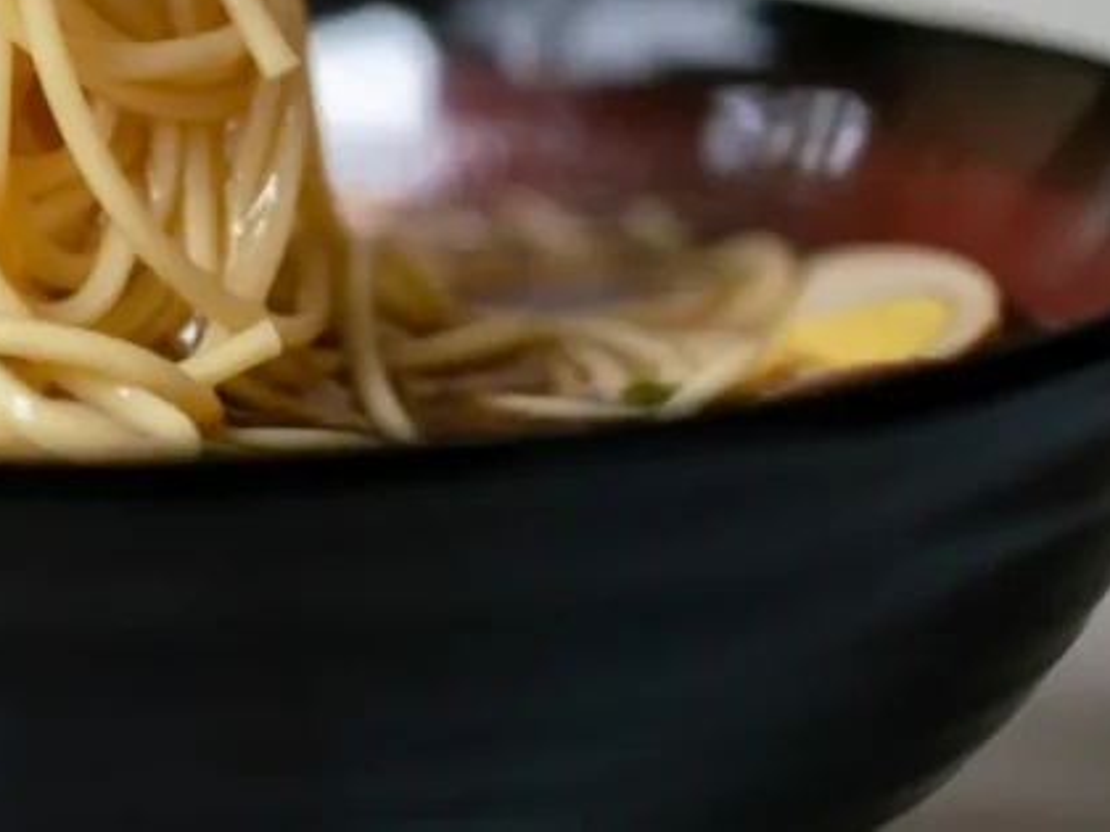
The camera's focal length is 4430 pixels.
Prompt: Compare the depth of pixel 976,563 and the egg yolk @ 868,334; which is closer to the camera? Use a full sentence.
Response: The nearer to the camera, of pixel 976,563 and the egg yolk @ 868,334, is pixel 976,563.

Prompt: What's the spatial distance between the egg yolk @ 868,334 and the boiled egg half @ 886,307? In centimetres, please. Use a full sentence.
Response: A string stretched from the egg yolk @ 868,334 to the boiled egg half @ 886,307 would measure 0.7 cm.

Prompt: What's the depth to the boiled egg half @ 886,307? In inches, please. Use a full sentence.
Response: From the lens, the boiled egg half @ 886,307 is about 17.0 in away.

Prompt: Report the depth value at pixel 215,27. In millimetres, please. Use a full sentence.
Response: Looking through the camera, pixel 215,27 is about 408 mm away.

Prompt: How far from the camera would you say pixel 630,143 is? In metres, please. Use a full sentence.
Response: The estimated depth of pixel 630,143 from the camera is 0.477 m.

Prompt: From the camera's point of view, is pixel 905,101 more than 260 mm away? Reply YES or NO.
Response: YES

